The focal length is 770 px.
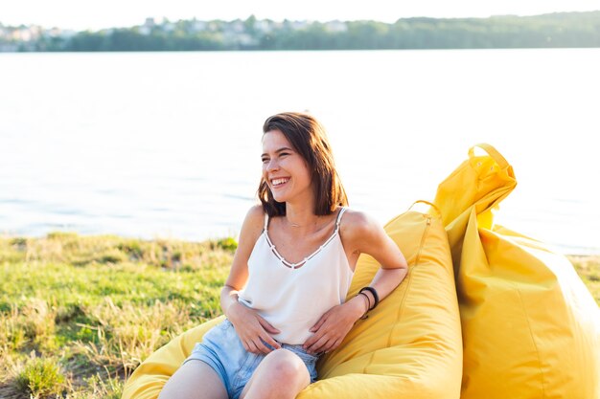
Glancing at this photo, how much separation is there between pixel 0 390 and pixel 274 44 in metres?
53.7

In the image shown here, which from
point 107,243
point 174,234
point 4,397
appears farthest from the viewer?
point 174,234

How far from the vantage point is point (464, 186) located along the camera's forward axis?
143 inches

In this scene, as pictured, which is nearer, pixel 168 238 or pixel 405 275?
pixel 405 275

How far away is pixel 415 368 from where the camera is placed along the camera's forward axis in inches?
111

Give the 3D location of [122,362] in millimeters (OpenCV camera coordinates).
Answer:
(-980, 898, 4238)

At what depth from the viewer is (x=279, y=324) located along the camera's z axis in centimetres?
292

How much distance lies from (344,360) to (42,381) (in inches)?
68.0

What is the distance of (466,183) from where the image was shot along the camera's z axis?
3604mm

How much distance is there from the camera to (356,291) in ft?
11.0

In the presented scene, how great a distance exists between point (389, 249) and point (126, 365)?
5.74 feet

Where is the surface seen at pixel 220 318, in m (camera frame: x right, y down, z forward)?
(-0.39, 0.58, 3.77)

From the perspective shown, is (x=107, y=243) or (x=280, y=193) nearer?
(x=280, y=193)

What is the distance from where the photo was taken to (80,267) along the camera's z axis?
22.9 ft

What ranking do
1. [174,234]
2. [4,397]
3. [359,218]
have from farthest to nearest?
[174,234]
[4,397]
[359,218]

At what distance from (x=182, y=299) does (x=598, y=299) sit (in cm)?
289

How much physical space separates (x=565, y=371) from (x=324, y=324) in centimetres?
99

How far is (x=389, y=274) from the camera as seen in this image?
10.5 ft

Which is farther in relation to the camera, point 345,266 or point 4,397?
point 4,397

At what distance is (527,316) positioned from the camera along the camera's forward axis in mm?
3117

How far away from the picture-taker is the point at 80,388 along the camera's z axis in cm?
390

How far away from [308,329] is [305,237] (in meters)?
0.36

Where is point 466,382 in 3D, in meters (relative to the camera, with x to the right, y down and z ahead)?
(0.68, 0.75, 3.16)
